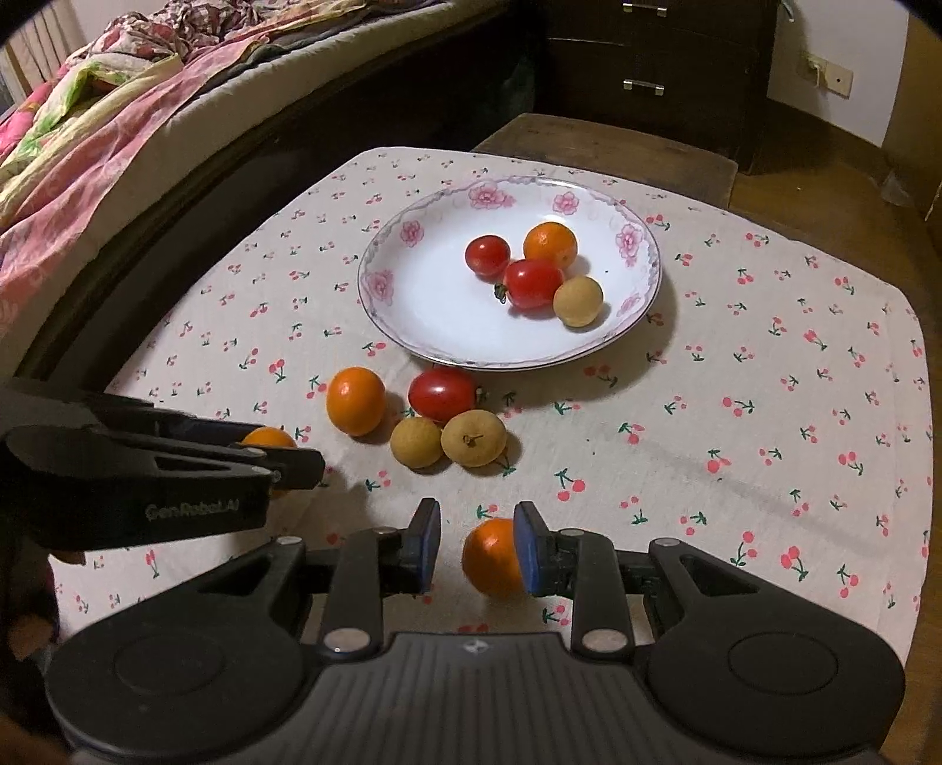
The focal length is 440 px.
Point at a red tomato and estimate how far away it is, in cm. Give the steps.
Pixel: (442, 392)
Endpoints: (412, 409), (473, 377)
Size in the image = sqrt((473 - 412)^2 + (409 - 377)^2) = 69 px
Real size: about 3.5 cm
Distance = focal length * real size / size in the image = 440 * 3.5 / 69 = 22.3 cm
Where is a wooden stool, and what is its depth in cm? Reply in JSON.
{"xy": [619, 153], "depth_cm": 38.9}
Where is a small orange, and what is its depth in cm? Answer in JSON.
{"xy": [491, 565], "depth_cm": 14.7}
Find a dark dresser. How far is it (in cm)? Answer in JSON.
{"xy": [647, 70], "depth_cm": 69.2}
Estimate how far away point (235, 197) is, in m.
0.369
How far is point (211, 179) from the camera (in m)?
0.347
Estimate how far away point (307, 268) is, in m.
0.324
